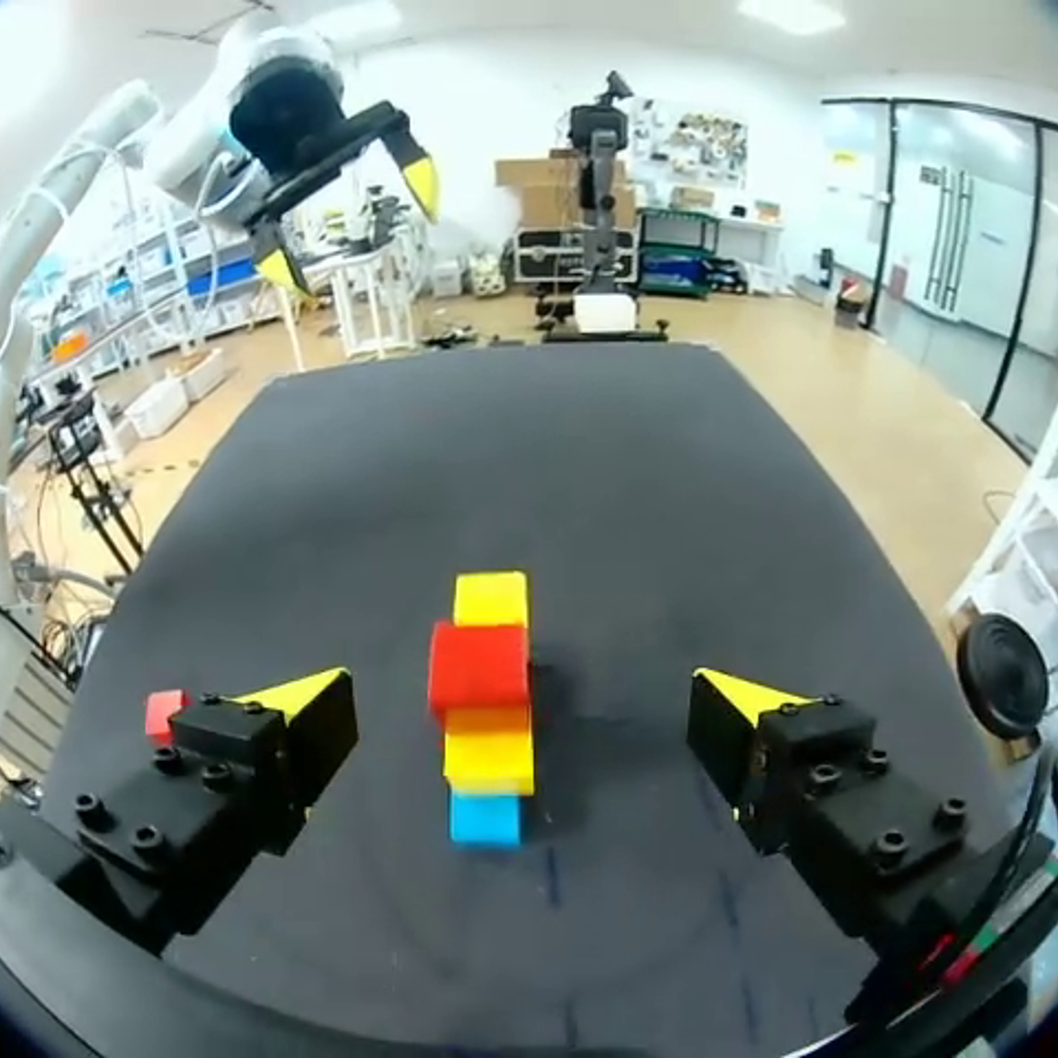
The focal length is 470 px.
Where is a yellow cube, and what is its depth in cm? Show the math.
Position in the image: (488, 596)
Edges: (455, 599), (527, 599)
Apparent size = 527 - 455 = 72 px
True size ≈ 3.1 cm
Depth = focal length · true size / apparent size = 470 · 3.1 / 72 = 20.2 cm
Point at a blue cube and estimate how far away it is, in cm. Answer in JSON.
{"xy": [483, 821], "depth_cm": 17.1}
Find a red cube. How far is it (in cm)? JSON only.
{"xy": [477, 671], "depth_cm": 13.5}
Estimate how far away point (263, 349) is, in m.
2.957
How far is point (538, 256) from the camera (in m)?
3.157
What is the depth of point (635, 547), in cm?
33.4
